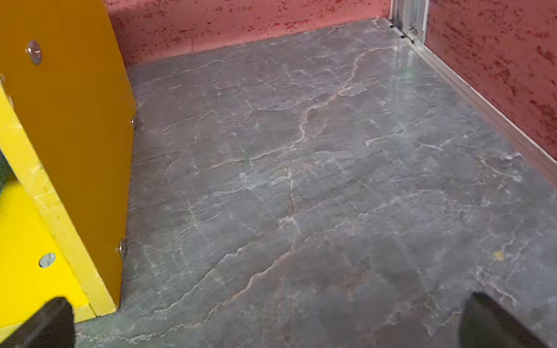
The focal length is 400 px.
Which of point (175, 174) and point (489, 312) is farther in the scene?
point (175, 174)

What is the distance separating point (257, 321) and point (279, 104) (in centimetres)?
18.5

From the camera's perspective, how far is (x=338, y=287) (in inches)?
9.42

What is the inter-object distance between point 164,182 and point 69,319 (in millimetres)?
207

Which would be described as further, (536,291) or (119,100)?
(119,100)

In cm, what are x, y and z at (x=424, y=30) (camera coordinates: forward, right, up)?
(48.8, 18.4, 17.2)

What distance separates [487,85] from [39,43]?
1.340ft

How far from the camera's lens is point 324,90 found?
1.204 ft

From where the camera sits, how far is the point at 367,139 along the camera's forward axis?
318 mm

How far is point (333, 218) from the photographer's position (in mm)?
270

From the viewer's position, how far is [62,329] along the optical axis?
0.097 m

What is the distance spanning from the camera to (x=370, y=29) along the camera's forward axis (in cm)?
44.0

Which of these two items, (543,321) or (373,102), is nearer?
(543,321)

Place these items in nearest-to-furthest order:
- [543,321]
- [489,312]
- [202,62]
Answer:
[489,312]
[543,321]
[202,62]

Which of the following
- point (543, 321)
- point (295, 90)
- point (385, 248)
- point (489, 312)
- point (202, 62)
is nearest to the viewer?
point (489, 312)

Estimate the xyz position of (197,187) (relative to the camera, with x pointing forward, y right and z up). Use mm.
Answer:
(297, -60, -7)

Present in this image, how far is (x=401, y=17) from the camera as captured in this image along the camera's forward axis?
1.576 feet

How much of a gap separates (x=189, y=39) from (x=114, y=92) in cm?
19.6

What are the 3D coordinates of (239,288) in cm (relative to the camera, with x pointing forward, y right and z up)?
(24.3, -2.3, -5.9)

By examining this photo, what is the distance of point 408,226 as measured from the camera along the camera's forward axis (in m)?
0.262

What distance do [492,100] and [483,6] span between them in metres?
0.091

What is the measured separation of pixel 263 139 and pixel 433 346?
176mm

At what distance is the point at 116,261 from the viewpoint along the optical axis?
0.247m
